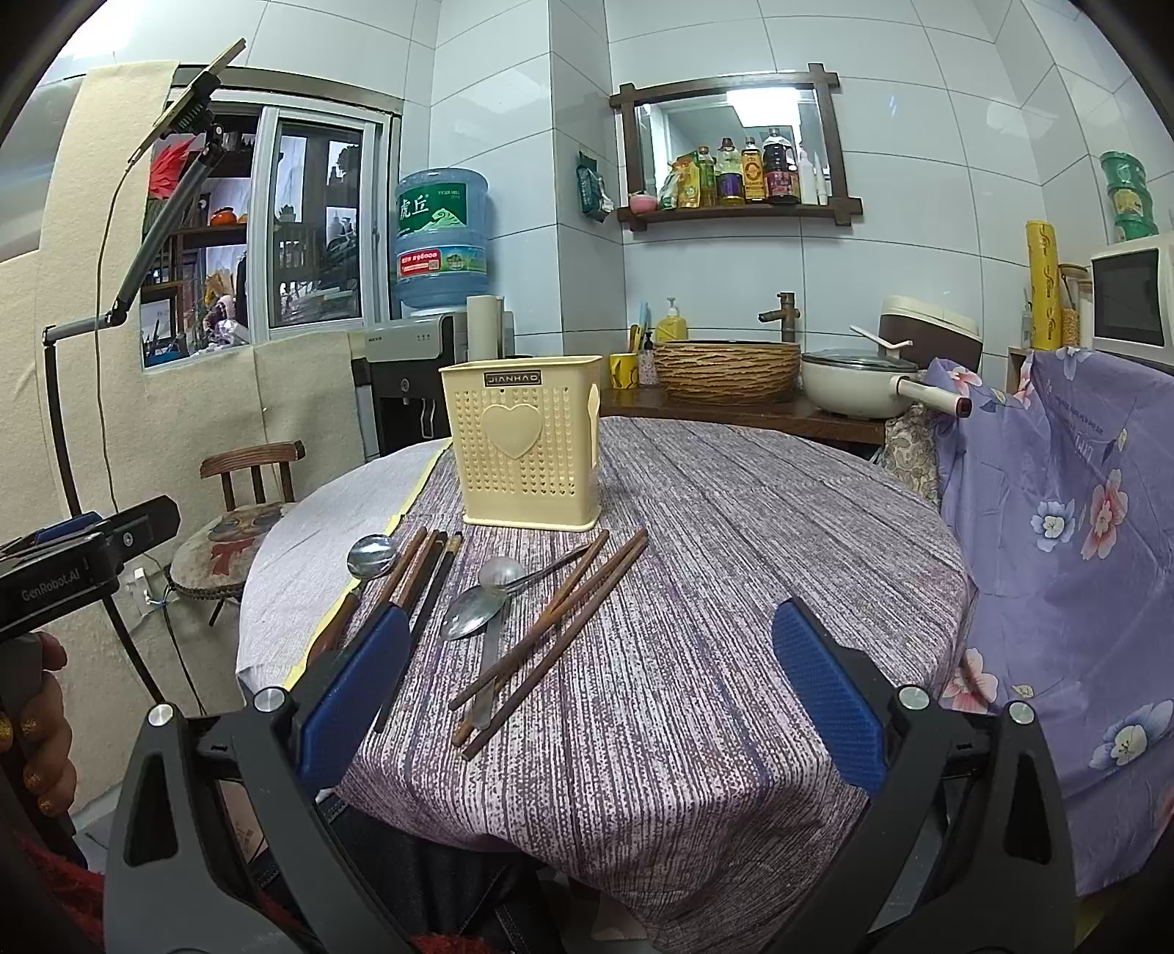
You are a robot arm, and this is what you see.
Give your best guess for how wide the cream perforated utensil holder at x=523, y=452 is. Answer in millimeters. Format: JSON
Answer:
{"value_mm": 134}
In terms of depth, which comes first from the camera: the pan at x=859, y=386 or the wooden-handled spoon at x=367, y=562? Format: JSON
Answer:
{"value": "wooden-handled spoon"}
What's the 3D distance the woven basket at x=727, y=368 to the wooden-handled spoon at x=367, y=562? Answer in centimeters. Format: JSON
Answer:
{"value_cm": 82.3}
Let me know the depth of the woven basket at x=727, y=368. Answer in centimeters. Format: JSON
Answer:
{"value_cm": 92.8}
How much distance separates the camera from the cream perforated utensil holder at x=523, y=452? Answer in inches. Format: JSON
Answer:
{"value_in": 15.5}
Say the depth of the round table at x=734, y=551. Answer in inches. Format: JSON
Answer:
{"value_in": 14.1}
